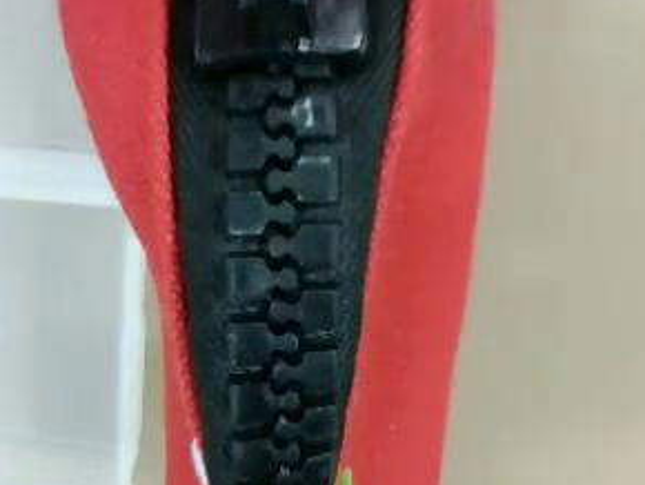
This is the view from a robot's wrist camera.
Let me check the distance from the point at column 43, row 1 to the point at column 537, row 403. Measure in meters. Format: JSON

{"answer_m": 0.419}

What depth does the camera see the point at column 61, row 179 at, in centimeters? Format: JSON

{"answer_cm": 43.4}

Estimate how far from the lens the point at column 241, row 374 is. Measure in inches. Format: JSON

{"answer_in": 3.6}

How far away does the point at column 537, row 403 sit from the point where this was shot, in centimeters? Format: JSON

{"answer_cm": 53.3}

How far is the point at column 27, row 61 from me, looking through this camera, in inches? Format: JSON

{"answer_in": 18.9}

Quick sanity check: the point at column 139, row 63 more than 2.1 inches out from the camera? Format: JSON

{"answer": true}

